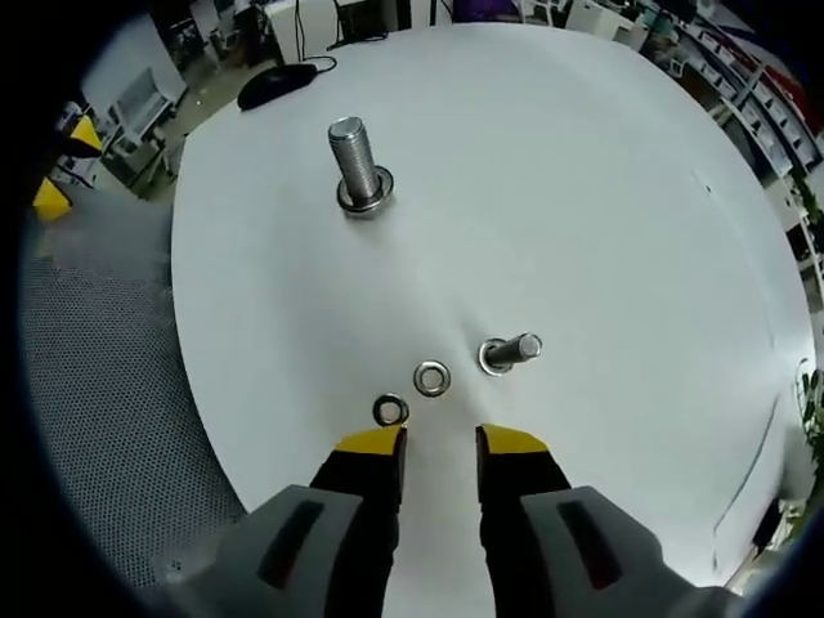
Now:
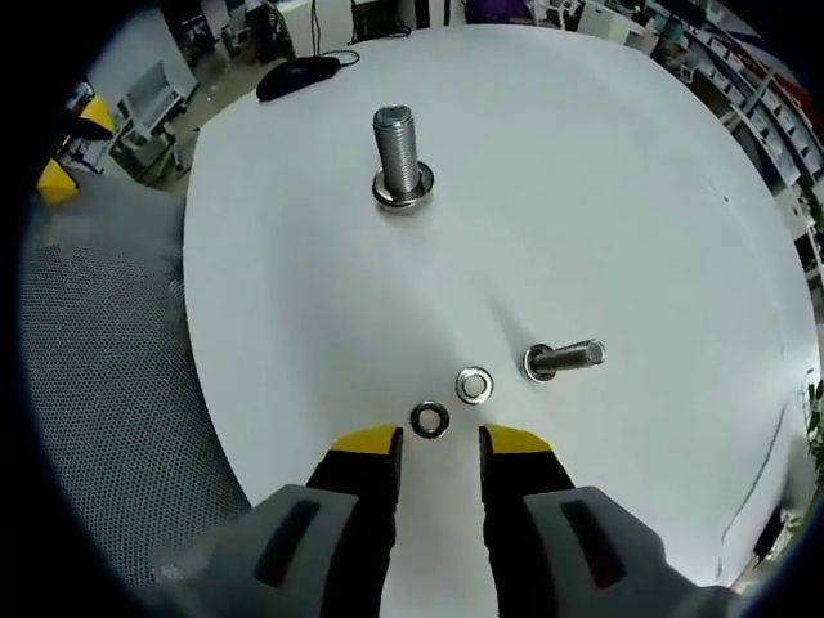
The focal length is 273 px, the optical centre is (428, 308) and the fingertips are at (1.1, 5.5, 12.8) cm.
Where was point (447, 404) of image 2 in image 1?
[406, 396]
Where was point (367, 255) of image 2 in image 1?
[333, 258]
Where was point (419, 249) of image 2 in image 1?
[382, 251]
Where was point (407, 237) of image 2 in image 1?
[370, 240]
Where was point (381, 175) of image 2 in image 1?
[343, 182]
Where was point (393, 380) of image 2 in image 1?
[362, 376]
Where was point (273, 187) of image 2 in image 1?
[251, 195]
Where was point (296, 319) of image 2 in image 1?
[274, 321]
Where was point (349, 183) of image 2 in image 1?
[318, 190]
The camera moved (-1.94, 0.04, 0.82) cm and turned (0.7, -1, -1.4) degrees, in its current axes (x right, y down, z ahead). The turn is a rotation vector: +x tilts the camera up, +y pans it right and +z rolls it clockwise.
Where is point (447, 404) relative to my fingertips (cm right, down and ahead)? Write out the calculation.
Match in image 1: (406, 396)
Lens distortion: small
Without the rotation = (406, 396) rotated by (-0.7, 1, 1.4) degrees = (409, 399)
Disparity in x = 409 - 447 = -38 px
Pixels from centre = 409 - 428 = -19 px
Depth = (focal length * move right - pixels from centre * move ahead) / disparity = (273 * (-1.94) - (-19) * 0.82) / (-38) = (-529.62 - (-15.58)) / (-38) = -514.04 / (-38) = 13.5 cm
Right of the camera ≈ 1.0 cm
Down from the camera ≈ 5.0 cm
Offset = (right, down, depth) - fingertips = (1.0, 5.0, 13.5) - (1.1, 5.5, 12.8) = (-0.1, -0.5, 0.7) cm
Between the fingers? maybe
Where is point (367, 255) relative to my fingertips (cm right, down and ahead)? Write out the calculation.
Match in image 1: (333, 258)
Lens distortion: too large to triangulate
Depth by eye ≈ 15.3 cm
Right of the camera = (x - centre x) * depth / focal length = (367 - 428) * 15.3 / 273 = -3.4 cm
Down from the camera = (y - centre y) * depth / focal length = (255 - 308) * 15.3 / 273 = -3.0 cm
Offset = (right, down, depth) - fingertips = (-3.4, -3.0, 15.3) - (1.1, 5.5, 12.8) = (-4.5, -8.5, 2.5) cm
Between the fingers? no
